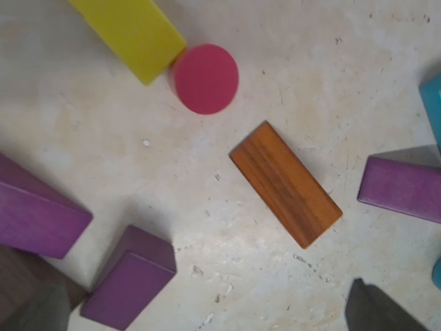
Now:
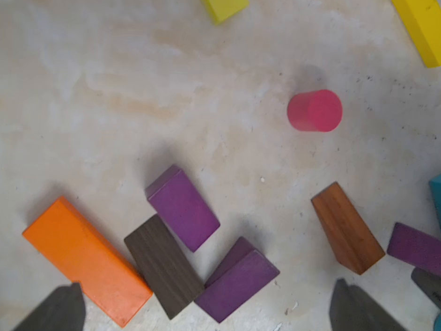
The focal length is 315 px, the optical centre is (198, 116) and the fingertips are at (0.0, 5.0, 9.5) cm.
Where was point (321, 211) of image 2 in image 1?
[245, 169]
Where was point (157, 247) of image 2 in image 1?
out of view
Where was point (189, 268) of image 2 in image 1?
[61, 277]
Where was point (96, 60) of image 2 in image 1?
out of view
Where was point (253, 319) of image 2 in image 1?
[172, 317]
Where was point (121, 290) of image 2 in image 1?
out of view
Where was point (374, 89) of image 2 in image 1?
out of view
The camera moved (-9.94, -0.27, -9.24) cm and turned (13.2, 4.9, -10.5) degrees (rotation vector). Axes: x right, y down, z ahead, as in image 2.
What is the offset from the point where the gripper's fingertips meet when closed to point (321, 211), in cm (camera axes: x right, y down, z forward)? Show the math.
Same point in image 1: (245, 169)
Lens distortion: small
With the camera's turn undone = (245, 169) rotated by (-13.2, -4.9, 10.5) degrees = (202, 253)
Parallax in x = 202 − 321 = -119 px
Pixels from centre = 202 − 198 = 4 px
Depth = (focal length × move right − pixels from centre × move ahead) / parallax = (315 × (-9.94) − 4 × (-9.24)) / (-119) = (-3131.1 − (-36.96)) / (-119) = -3094.14 / (-119) = 26.0 cm
Right of the camera ≈ 10.1 cm
Down from the camera ≈ 7.3 cm
Offset = (right, down, depth) − fingertips = (10.1, 7.3, 26.0) − (0.0, 5.0, 9.5) = (10.1, 2.3, 16.5) cm
If I closed now, would that point be between the fingertips? no
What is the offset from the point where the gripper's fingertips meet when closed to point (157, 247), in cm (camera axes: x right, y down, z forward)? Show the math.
Same point in image 1: out of view, so can't triangulate
Depth ≈ 22.4 cm
Right of the camera ≈ -2.9 cm
Down from the camera ≈ 8.7 cm
Offset = (right, down, depth) − fingertips = (-2.9, 8.7, 22.4) − (0.0, 5.0, 9.5) = (-2.9, 3.7, 12.9) cm
If I closed now, would that point be between the fingertips? no
